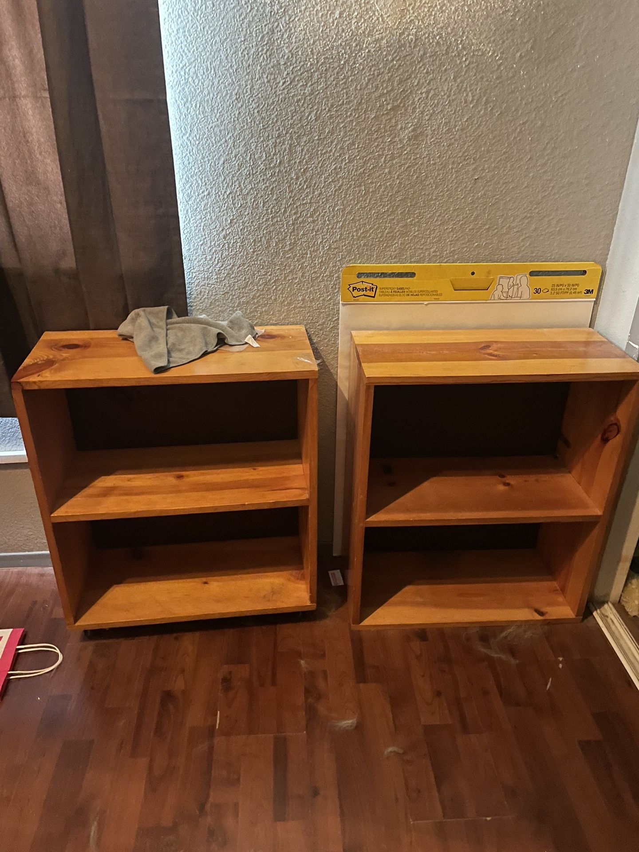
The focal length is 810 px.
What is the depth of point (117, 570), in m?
2.028
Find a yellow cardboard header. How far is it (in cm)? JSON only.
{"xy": [467, 283], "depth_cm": 184.3}
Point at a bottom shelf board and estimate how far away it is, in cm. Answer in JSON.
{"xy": [192, 582], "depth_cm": 199.0}
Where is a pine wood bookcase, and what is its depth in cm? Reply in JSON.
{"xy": [173, 476], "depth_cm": 186.8}
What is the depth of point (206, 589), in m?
1.969
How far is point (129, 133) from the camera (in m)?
1.613
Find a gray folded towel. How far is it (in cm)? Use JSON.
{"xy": [181, 336], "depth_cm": 171.3}
